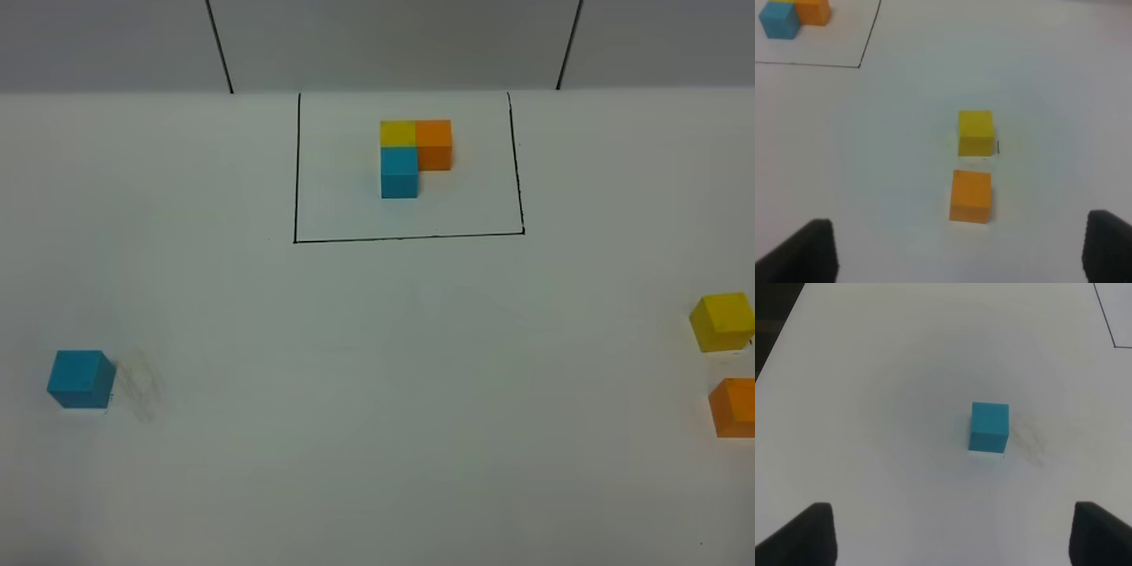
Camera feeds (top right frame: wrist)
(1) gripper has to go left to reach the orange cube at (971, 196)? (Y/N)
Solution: N
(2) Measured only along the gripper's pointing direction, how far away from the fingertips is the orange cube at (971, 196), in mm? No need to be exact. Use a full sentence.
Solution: The approach-axis offset between the TCP and the orange cube at (971, 196) is 209 mm.
